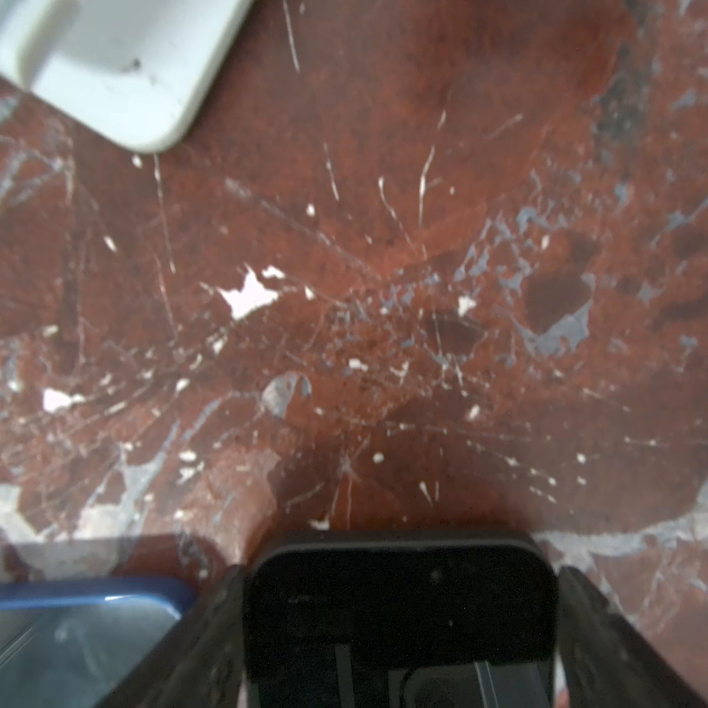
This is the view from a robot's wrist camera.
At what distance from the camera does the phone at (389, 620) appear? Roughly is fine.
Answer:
The phone at (389, 620) is at a depth of 9cm.
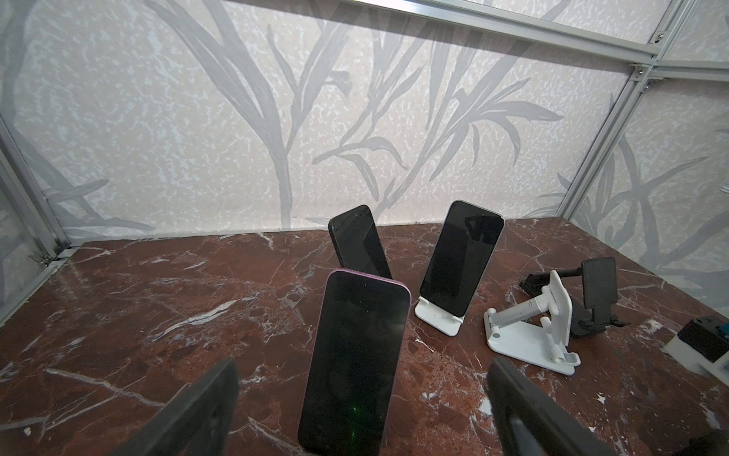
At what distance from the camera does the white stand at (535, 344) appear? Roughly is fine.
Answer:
The white stand at (535, 344) is at a depth of 36cm.
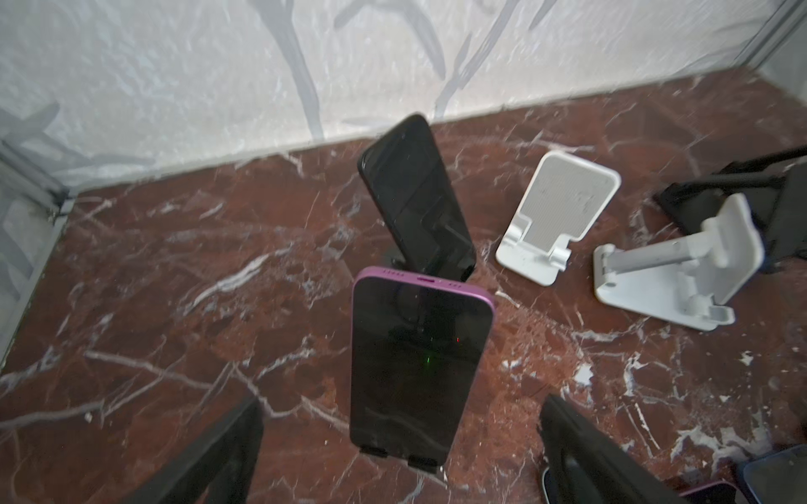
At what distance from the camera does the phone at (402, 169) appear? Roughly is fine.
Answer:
The phone at (402, 169) is at a depth of 21cm.
